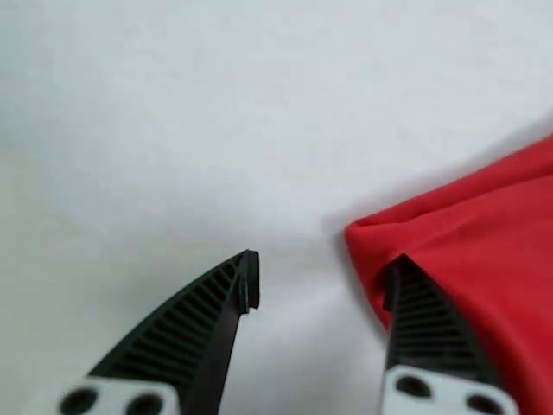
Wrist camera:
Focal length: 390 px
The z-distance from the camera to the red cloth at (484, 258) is 13.0 cm.
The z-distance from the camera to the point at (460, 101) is 11.9 cm.
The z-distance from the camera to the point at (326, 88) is 11.9 cm.
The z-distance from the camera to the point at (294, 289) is 13.9 cm.
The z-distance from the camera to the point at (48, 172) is 12.9 cm.
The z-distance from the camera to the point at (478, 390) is 7.3 cm.
